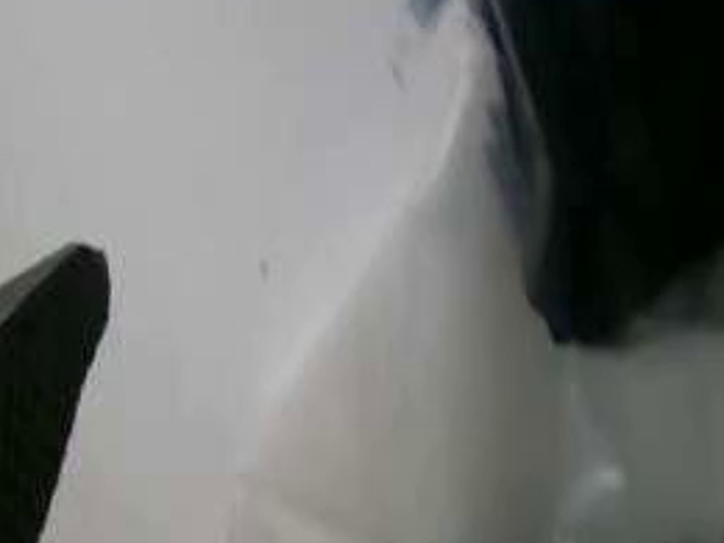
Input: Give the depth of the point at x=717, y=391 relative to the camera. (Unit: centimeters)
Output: 13.3cm
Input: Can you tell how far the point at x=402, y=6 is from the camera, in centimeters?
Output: 17.5cm
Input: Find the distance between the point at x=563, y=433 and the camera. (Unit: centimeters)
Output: 15.3cm
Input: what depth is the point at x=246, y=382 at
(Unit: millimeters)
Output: 254mm
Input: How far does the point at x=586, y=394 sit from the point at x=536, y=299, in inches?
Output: 0.6in
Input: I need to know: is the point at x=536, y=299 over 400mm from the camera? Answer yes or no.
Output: No
